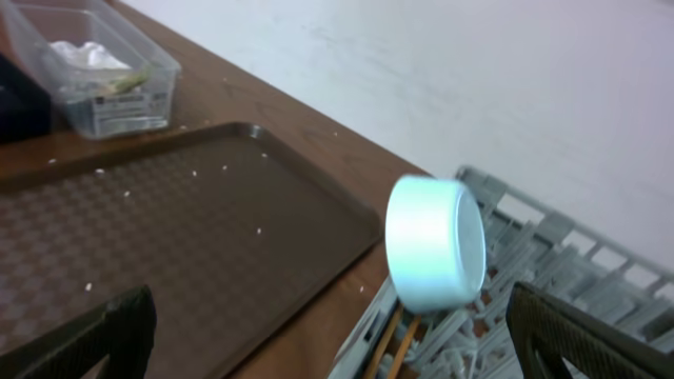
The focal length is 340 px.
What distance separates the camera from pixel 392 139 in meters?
0.66

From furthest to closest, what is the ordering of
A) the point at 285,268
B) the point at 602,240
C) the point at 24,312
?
the point at 602,240 → the point at 285,268 → the point at 24,312

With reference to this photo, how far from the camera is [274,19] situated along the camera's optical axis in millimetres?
685

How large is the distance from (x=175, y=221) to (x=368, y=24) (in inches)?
18.04

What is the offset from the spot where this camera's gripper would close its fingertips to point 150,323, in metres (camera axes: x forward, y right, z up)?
(-0.006, -0.048, -0.001)

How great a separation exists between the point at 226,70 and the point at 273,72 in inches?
4.01

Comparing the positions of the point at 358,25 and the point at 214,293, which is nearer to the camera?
the point at 214,293

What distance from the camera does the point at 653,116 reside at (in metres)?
0.46

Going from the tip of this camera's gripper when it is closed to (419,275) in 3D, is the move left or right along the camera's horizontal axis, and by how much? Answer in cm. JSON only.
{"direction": "right", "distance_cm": 6.2}

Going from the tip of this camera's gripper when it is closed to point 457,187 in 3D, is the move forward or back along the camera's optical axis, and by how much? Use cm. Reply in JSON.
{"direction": "forward", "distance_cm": 17.5}

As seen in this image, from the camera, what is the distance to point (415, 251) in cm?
24.7

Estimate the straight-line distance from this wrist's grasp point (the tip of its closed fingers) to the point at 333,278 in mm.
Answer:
286

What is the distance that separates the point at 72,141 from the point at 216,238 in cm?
23.5

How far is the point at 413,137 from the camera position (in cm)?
63.5

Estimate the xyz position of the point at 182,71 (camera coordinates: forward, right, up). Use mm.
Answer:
(671, -297, 230)

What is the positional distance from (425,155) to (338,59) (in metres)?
0.24

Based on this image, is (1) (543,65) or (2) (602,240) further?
(1) (543,65)

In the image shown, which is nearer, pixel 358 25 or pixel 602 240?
pixel 602 240

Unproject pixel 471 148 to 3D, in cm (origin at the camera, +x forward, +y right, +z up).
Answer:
(59.2, 23.9, 6.7)

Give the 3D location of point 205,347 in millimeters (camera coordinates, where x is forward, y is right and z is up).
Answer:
(279, -105, -132)

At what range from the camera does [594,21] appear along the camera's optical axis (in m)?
0.45

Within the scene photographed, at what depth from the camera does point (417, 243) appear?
0.810 feet

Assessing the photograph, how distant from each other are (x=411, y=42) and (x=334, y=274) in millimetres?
414

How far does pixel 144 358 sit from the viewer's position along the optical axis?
8.6cm

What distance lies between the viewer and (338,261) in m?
0.40

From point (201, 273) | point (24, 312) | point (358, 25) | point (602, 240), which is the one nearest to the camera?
point (24, 312)
